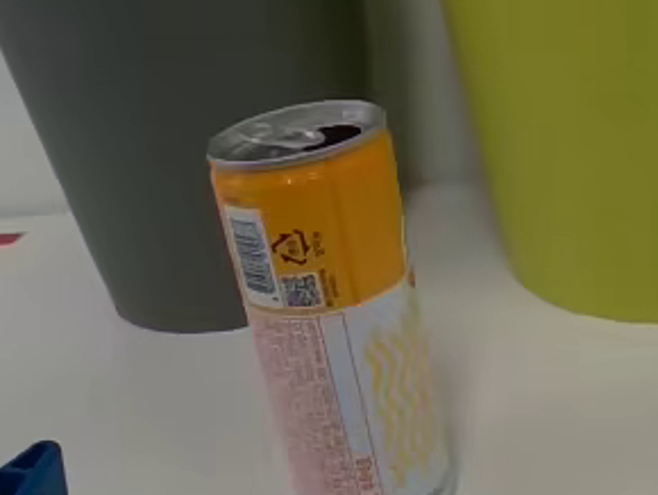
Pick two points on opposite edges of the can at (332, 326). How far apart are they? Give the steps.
Actual size ≈ 4.8 cm
Edge pixels: (256, 342), (419, 310)
Size in the image = sqrt((419 - 256)^2 + (342 - 310)^2) = 166 px
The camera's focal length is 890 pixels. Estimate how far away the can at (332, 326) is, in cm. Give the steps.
Distance = focal length * actual size / size in the image = 890 * 4.8 / 166 = 25.7 cm
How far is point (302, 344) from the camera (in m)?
0.251
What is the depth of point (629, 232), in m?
0.359
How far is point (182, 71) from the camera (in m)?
0.374
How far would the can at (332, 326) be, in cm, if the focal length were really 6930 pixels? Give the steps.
Distance = focal length * actual size / size in the image = 6930 * 4.8 / 166 = 200.4 cm
